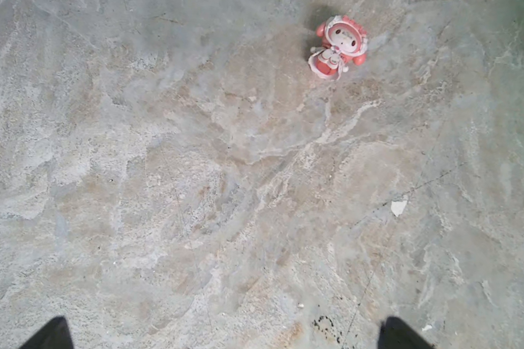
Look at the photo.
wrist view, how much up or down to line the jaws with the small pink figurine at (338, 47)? Up by 5 millimeters.
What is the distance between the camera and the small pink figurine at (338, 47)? 362 millimeters.
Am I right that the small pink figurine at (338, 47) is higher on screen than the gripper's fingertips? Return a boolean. True.
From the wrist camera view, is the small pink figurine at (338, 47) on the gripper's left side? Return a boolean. False
